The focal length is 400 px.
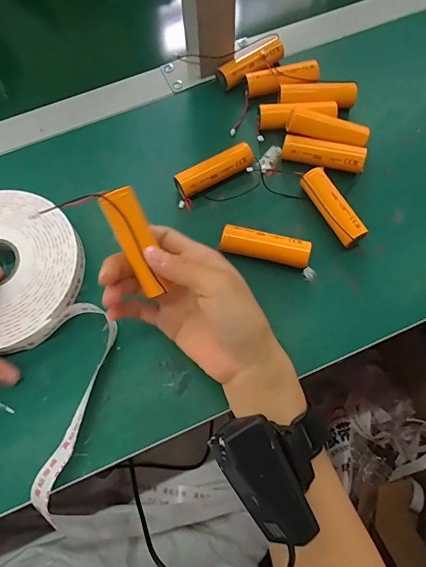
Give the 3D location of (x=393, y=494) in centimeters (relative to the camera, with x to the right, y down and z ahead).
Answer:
(30.6, 35.8, 67.9)

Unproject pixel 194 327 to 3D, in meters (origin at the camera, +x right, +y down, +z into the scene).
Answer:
(-0.012, 0.030, 0.276)

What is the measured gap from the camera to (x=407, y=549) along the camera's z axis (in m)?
0.637

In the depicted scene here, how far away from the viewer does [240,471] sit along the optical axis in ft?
0.702

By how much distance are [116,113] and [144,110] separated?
2.8 centimetres

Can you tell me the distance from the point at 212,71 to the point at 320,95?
0.107m

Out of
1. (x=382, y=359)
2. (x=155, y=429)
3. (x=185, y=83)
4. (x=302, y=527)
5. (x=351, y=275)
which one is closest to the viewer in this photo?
(x=302, y=527)

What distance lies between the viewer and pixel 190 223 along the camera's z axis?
35.8 cm

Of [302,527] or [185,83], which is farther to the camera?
[185,83]

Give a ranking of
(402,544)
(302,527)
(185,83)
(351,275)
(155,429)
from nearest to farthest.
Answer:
(302,527), (155,429), (351,275), (185,83), (402,544)

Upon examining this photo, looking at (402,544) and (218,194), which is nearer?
(218,194)

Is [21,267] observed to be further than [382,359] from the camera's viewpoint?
No

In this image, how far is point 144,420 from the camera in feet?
0.975

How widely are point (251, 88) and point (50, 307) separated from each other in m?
0.273

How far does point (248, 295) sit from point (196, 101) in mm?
243

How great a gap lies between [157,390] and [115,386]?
0.110 feet

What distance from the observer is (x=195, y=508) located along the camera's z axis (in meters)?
0.362

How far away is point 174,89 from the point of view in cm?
40.5

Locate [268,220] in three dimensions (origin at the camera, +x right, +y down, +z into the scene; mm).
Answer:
(49, -56, 354)

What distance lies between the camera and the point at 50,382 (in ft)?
1.022

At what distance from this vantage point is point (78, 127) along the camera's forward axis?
1.284 ft

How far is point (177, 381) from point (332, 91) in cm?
29.8

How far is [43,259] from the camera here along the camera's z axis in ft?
1.050
